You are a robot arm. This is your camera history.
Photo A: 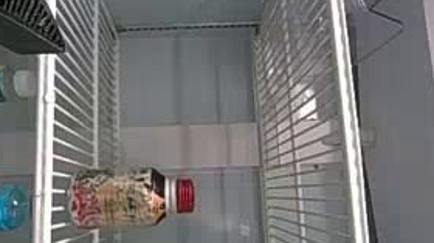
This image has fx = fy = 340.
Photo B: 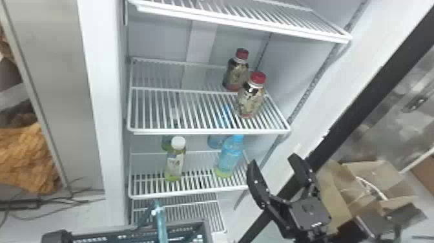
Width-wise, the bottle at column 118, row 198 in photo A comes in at 5.5 centimeters.
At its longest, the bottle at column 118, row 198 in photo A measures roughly 13.0 centimeters.
